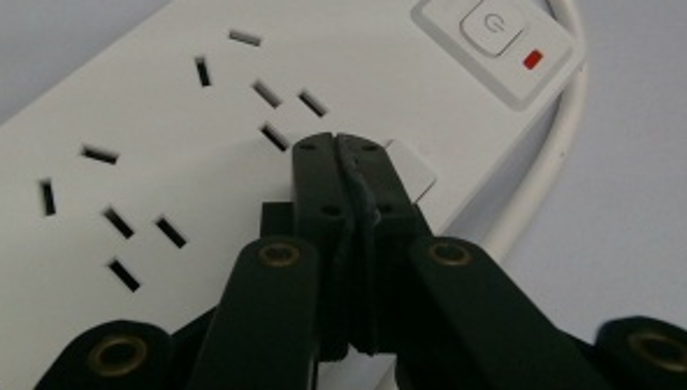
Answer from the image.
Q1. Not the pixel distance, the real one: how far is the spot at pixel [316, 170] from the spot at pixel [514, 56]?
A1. 0.07 meters

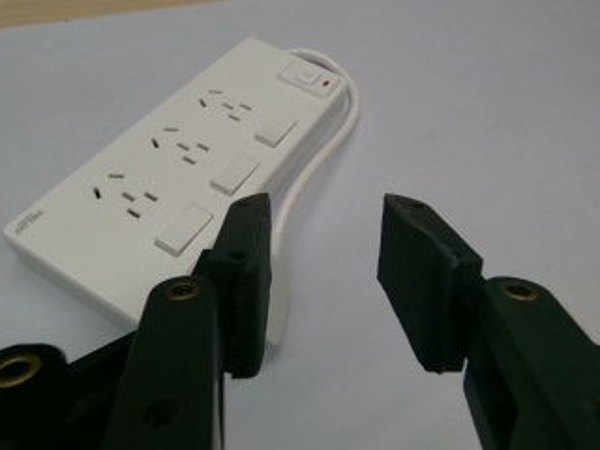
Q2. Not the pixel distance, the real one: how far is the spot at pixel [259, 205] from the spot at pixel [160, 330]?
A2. 0.05 meters

